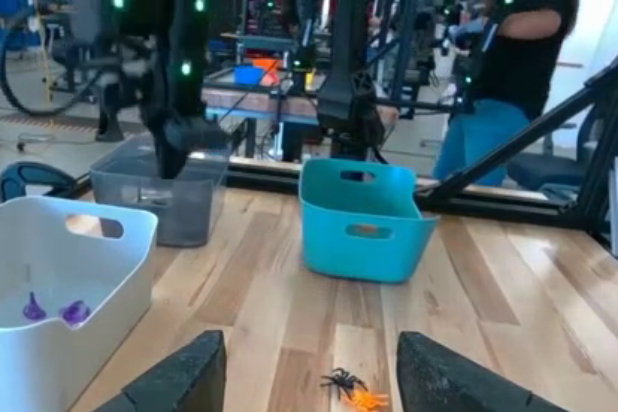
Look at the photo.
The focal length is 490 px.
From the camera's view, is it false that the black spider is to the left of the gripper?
yes
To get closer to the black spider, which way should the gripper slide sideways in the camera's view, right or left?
right
